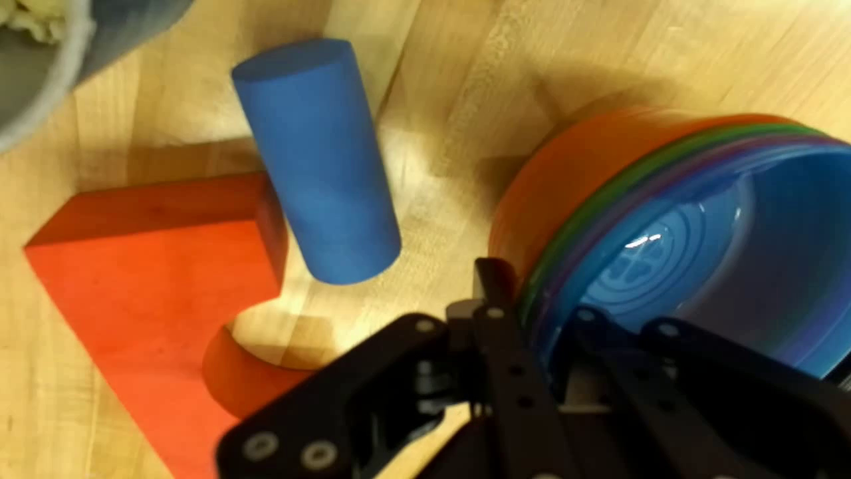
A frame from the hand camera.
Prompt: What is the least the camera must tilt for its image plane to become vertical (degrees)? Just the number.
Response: 56

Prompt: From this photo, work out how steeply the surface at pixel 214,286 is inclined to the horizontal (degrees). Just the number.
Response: 0

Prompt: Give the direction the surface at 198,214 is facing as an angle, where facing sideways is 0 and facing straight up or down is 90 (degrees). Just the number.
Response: 2

